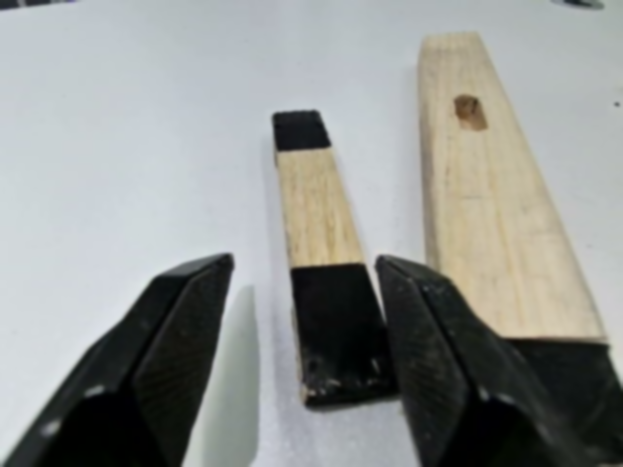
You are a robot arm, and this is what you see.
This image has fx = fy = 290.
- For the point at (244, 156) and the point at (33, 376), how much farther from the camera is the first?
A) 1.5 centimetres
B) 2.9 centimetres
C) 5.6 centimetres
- C
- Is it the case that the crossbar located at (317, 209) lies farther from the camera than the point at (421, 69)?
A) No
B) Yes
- A
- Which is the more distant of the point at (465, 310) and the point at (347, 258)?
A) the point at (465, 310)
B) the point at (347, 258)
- B
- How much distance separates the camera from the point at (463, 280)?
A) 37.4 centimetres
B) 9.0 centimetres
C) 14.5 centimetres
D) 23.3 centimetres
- B
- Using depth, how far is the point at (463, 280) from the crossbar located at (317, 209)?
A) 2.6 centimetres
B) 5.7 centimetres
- B
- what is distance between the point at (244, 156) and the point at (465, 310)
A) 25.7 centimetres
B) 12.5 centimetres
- B
